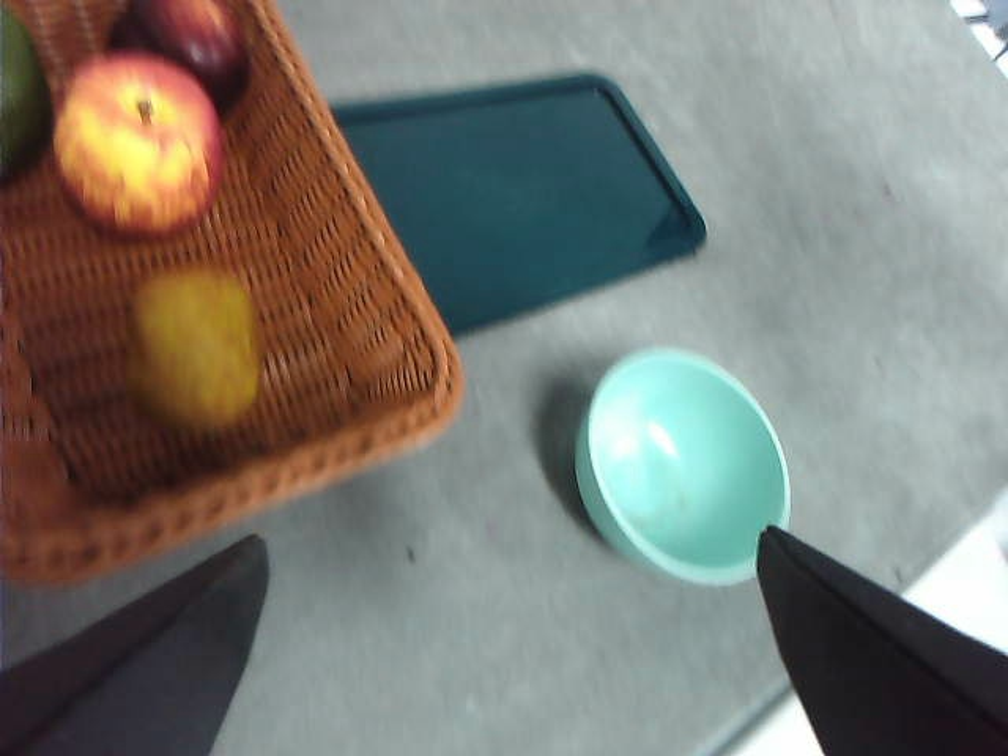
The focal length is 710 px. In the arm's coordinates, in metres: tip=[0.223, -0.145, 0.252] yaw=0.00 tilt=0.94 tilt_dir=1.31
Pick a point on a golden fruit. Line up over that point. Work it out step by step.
Golden fruit: pixel (194, 347)
Where the gripper would land: (340, 707)
Offset right in the picture ≈ -0.083 m
Offset up in the picture ≈ 0.123 m
Picture right, in the arm's axes = (cos(yaw), sin(yaw)) = (cos(0.00), sin(0.00)) = (1.000, 0.000)
Picture up, in the arm's axes = (-sin(yaw), cos(yaw)) = (0.000, 1.000)
Move = offset right · picture right + offset up · picture up = -0.083 · (1.000, 0.000) + 0.123 · (0.000, 1.000) = (-0.083, 0.123) m
New position = tip + move = (0.223, -0.145) + (-0.083, 0.123) = (0.140, -0.022) m
Distance to move = √((-0.083)² + 0.123²) = 0.148 m
Lined up before the move (within 0.02 m)? 0.148 ≥ 0.02, so no
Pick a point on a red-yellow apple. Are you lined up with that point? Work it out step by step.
Red-yellow apple: pixel (134, 139)
Where the gripper would land: (340, 707)
Offset right in the picture ≈ -0.122 m
Offset up in the picture ≈ 0.201 m
Picture right, in the arm's axes = (cos(yaw), sin(yaw)) = (cos(0.00), sin(0.00)) = (1.000, 0.000)
Picture up, in the arm's axes = (-sin(yaw), cos(yaw)) = (0.000, 1.000)
Move = offset right · picture right + offset up · picture up = -0.122 · (1.000, 0.000) + 0.201 · (0.000, 1.000) = (-0.122, 0.201) m
New position = tip + move = (0.223, -0.145) + (-0.122, 0.201) = (0.101, 0.056) m
Distance to move = √((-0.122)² + 0.201²) = 0.235 m
Lined up (within 0.02 m)? 0.235 ≥ 0.02, so no
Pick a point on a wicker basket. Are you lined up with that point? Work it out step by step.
Wicker basket: pixel (315, 394)
Where the gripper would land: (340, 707)
Offset right in the picture ≈ -0.032 m
Offset up in the picture ≈ 0.138 m
Picture right, in the arm's axes = (cos(yaw), sin(yaw)) = (cos(0.00), sin(0.00)) = (1.000, 0.000)
Picture up, in the arm's axes = (-sin(yaw), cos(yaw)) = (0.000, 1.000)
Move = offset right · picture right + offset up · picture up = -0.032 · (1.000, 0.000) + 0.138 · (0.000, 1.000) = (-0.032, 0.138) m
New position = tip + move = (0.223, -0.145) + (-0.032, 0.138) = (0.191, -0.007) m
Distance to move = √((-0.032)² + 0.138²) = 0.142 m
Lined up (within 0.02 m)? 0.142 ≥ 0.02, so no
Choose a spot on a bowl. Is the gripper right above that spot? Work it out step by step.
Bowl: pixel (682, 465)
Where the gripper would land: (340, 707)
Offset right in the picture ≈ 0.185 m
Offset up in the picture ≈ 0.138 m
Picture right, in the arm's axes = (cos(yaw), sin(yaw)) = (cos(0.00), sin(0.00)) = (1.000, 0.000)
Picture up, in the arm's axes = (-sin(yaw), cos(yaw)) = (0.000, 1.000)
Move = offset right · picture right + offset up · picture up = 0.185 · (1.000, 0.000) + 0.138 · (0.000, 1.000) = (0.185, 0.138) m
New position = tip + move = (0.223, -0.145) + (0.185, 0.138) = (0.408, -0.007) m
Distance to move = √(0.185² + 0.138²) = 0.231 m
Lined up (within 0.02 m)? 0.231 ≥ 0.02, so no
